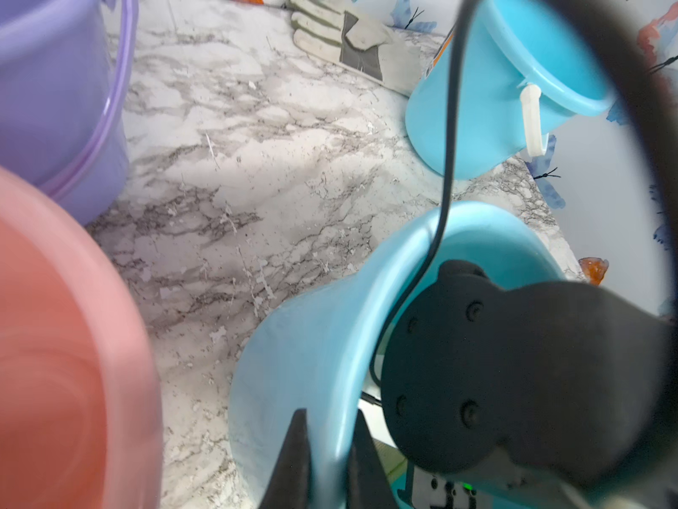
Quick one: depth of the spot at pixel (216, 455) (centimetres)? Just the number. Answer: 23.0
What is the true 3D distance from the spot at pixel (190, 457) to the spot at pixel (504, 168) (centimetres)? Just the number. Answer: 63.0
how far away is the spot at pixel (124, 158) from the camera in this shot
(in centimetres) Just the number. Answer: 24.1
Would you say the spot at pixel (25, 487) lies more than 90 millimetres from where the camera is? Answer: Yes.
